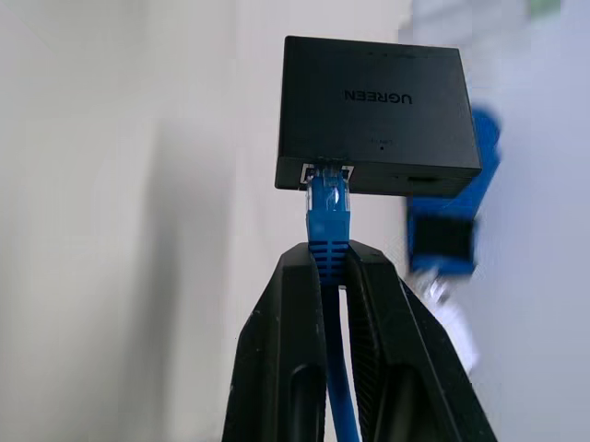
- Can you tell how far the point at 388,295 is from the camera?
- Roughly 70 mm from the viewpoint.
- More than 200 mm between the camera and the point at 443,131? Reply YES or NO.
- NO.
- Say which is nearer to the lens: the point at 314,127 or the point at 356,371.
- The point at 356,371 is closer.
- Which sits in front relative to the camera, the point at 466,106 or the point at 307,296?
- I'd say the point at 307,296.
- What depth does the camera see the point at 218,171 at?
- It's 204 mm away.
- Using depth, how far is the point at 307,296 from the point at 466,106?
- About 72 mm apart.
